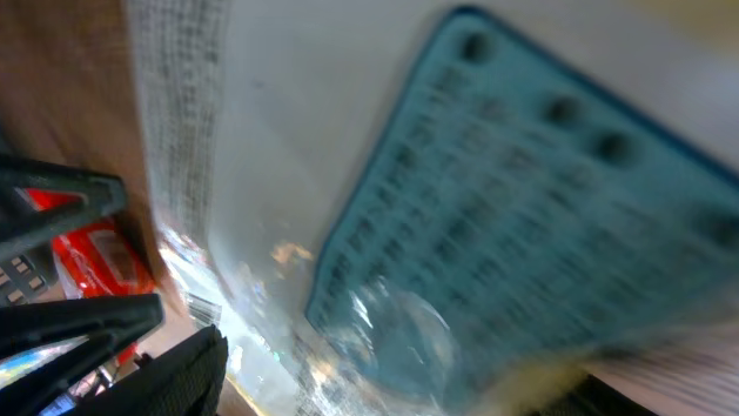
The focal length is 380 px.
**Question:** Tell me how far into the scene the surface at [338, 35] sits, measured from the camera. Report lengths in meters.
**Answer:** In this image, the depth of the surface at [338, 35] is roughly 0.080 meters.

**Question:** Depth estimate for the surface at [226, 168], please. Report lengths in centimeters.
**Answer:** The surface at [226, 168] appears at a camera distance of 12.9 centimeters.

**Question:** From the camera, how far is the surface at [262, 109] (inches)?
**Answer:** The distance between the lens and the surface at [262, 109] is 4.1 inches.

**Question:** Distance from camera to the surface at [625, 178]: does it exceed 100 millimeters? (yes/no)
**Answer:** No.

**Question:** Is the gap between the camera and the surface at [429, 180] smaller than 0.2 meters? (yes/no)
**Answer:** Yes.

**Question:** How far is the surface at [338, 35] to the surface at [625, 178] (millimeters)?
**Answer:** From the surface at [338, 35] to the surface at [625, 178] it is 60 millimeters.

